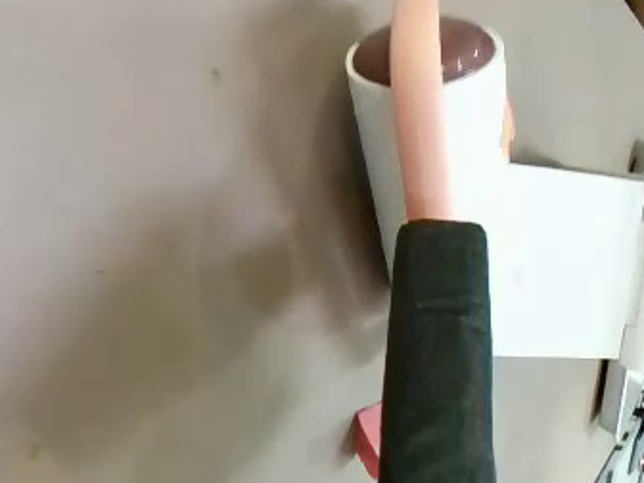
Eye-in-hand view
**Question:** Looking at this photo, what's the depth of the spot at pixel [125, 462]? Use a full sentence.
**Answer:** Looking through the camera, the spot at pixel [125, 462] is about 16.1 cm away.

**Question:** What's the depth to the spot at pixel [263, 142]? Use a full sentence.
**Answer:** The depth at the spot at pixel [263, 142] is 19.0 cm.

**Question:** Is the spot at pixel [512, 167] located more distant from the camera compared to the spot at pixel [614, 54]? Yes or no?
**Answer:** No

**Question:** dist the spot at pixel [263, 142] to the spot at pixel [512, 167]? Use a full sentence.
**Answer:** The Euclidean distance from the spot at pixel [263, 142] to the spot at pixel [512, 167] measures 18.9 cm.

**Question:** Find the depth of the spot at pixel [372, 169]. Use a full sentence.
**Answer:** The camera is separated from the spot at pixel [372, 169] by 21.5 cm.

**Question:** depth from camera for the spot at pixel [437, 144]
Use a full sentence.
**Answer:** The depth at the spot at pixel [437, 144] is 16.3 cm.

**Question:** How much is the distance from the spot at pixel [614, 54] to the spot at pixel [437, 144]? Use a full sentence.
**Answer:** The 3D distance between the spot at pixel [614, 54] and the spot at pixel [437, 144] comes to 48.2 cm.

